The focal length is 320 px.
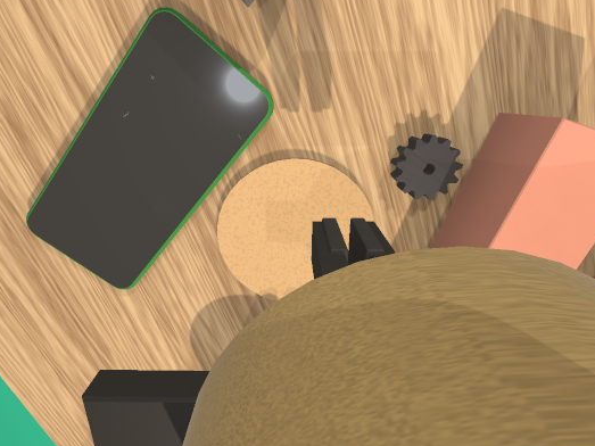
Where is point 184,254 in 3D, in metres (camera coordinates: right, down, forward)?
(-0.067, 0.018, 0.187)

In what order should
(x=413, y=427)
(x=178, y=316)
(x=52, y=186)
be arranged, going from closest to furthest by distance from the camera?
(x=413, y=427) → (x=52, y=186) → (x=178, y=316)

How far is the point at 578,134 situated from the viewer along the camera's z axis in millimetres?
126

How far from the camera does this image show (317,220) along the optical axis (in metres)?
0.176

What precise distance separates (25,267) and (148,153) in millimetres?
114

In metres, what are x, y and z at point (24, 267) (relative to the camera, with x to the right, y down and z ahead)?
(-0.166, 0.027, 0.189)

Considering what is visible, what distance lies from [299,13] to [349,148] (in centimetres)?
6.8

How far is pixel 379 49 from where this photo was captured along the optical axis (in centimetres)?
14.8

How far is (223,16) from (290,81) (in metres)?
0.042

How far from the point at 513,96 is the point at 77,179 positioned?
8.83 inches

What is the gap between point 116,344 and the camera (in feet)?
0.694

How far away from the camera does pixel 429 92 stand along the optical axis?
0.513 ft

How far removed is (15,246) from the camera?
183 mm

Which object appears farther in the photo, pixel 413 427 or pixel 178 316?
pixel 178 316

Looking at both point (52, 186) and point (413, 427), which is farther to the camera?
point (52, 186)

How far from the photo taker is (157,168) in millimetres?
159

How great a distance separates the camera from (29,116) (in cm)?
15.6
